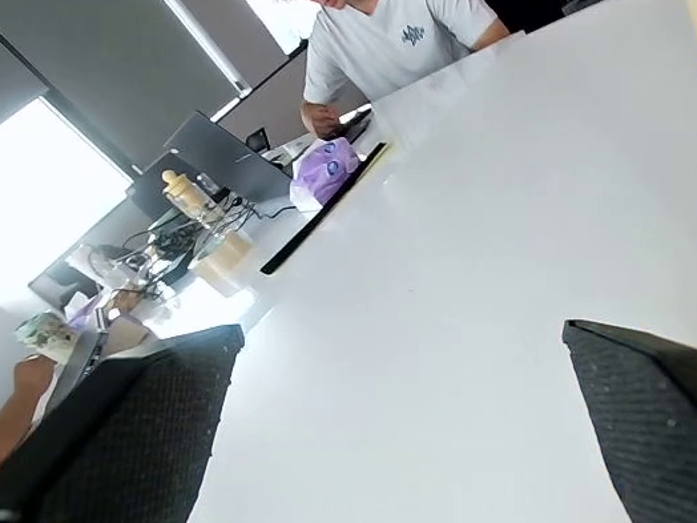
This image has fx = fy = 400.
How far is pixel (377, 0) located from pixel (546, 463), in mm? 1132 millimeters
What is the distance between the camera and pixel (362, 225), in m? 0.539 meters
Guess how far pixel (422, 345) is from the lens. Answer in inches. 11.5 inches
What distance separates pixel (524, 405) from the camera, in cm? 20.2 centimeters
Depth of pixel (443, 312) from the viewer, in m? 0.305 meters
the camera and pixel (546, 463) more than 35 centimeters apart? no
